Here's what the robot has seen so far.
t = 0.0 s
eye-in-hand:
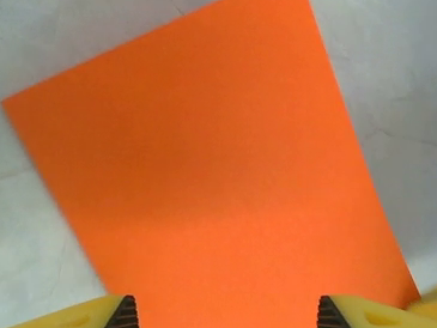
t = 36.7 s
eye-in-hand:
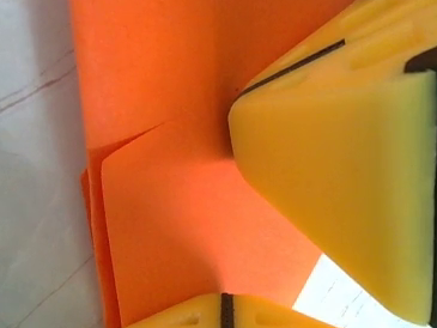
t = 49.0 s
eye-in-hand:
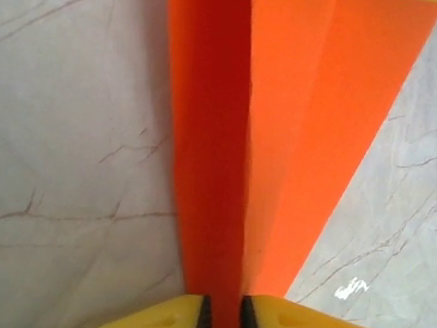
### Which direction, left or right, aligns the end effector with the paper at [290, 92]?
right

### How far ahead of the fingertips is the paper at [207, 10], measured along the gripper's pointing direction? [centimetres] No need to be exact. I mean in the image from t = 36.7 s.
approx. 1 cm

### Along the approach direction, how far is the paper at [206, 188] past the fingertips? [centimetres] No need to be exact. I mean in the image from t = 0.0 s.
approx. 6 cm

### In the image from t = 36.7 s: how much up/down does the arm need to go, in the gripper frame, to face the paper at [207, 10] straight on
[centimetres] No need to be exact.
up by 6 cm

